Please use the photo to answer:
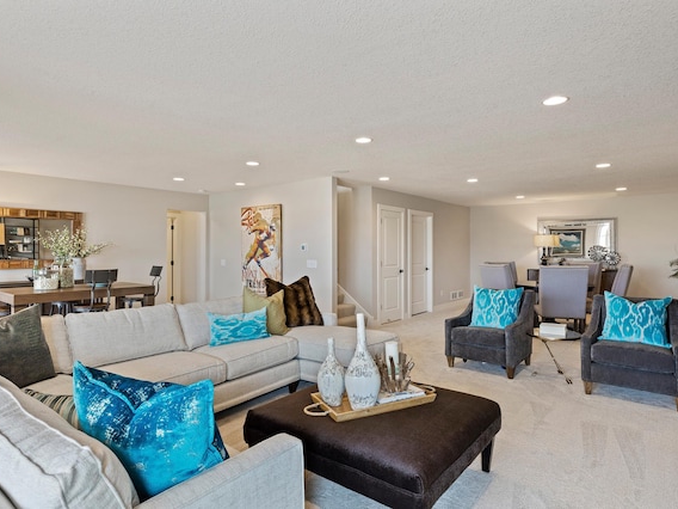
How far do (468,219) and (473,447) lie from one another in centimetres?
855

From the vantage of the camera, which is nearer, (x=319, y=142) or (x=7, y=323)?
(x=7, y=323)

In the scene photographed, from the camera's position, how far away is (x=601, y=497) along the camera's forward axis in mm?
2146

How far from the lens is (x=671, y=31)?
2079 millimetres

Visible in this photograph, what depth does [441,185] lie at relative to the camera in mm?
6782

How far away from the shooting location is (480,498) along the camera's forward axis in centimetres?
214

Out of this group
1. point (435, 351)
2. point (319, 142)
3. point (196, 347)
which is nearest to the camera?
point (196, 347)

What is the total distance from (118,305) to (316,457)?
510 cm

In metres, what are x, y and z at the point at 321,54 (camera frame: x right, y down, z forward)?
(-0.09, -1.07, 2.27)

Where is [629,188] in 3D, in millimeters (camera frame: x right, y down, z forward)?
(4790, -1094, 7129)

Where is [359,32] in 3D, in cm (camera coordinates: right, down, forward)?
(10, -107, 205)

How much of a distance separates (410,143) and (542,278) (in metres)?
3.23

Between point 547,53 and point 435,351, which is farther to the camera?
point 435,351

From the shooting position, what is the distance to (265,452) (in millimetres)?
1278

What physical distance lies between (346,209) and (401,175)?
147cm

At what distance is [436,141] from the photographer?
4083mm

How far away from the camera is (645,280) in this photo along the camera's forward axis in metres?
8.15

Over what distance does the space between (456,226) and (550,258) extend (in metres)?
2.01

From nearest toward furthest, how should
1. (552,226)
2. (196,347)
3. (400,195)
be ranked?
(196,347)
(400,195)
(552,226)

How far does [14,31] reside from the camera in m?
2.00

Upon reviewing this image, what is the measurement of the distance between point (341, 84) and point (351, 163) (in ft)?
7.72

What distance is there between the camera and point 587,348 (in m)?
3.65

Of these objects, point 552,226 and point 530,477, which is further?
point 552,226
